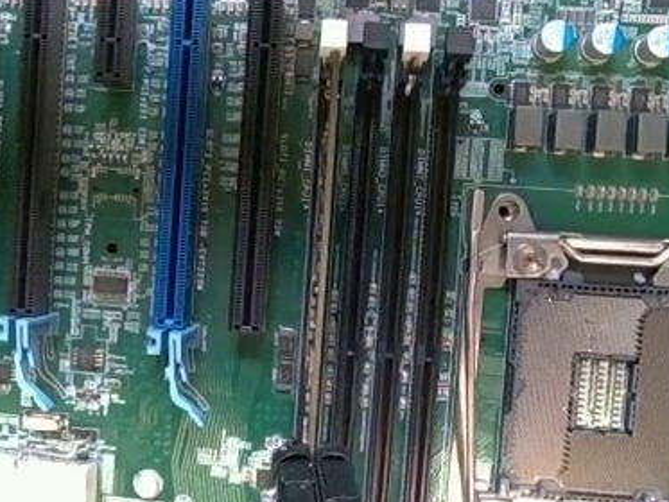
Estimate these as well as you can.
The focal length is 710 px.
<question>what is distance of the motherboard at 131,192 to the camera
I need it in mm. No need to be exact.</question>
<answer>192 mm</answer>
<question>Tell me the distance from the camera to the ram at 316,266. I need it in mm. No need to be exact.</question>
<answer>192 mm</answer>
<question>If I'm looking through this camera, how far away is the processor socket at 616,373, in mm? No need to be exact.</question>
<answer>195 mm</answer>
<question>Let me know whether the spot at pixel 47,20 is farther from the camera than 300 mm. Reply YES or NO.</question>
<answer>NO</answer>
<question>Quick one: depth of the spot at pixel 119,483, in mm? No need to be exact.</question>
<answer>192 mm</answer>
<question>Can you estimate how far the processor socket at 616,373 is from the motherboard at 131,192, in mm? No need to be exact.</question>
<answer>140 mm</answer>
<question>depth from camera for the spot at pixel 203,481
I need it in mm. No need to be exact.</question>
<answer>193 mm</answer>
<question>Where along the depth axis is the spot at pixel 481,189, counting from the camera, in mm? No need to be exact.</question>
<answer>195 mm</answer>
